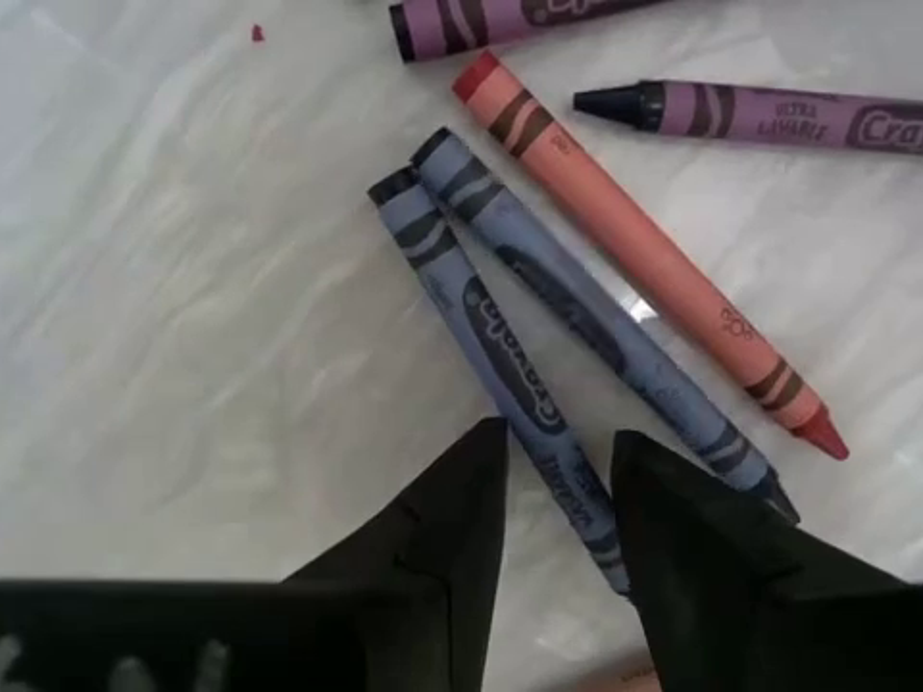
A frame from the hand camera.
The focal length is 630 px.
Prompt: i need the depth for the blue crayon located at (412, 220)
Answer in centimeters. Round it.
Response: From the viewpoint of this photo, the blue crayon located at (412, 220) is 10 centimeters away.

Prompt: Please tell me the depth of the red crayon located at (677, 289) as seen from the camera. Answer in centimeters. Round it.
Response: The red crayon located at (677, 289) sits 10 centimeters from the camera.

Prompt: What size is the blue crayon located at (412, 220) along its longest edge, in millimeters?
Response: The true length of the blue crayon located at (412, 220), not its pixel size, is 75 millimeters.

